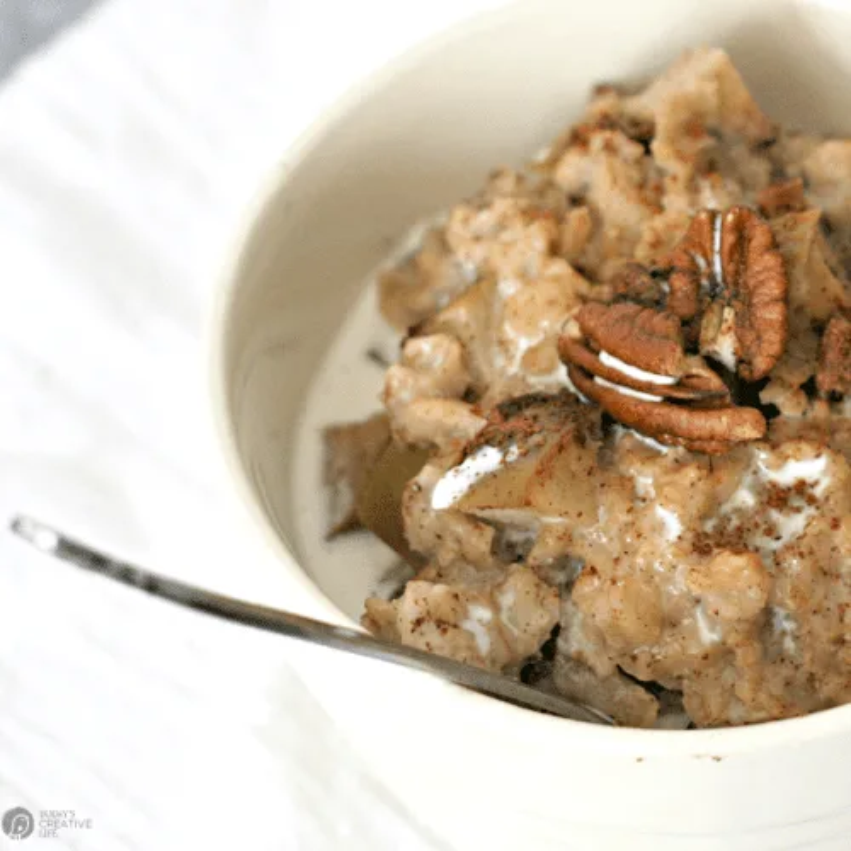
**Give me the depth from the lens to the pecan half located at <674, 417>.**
0.316 m.

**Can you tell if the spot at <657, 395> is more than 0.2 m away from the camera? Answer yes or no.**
Yes.

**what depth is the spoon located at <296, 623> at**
0.283 m.

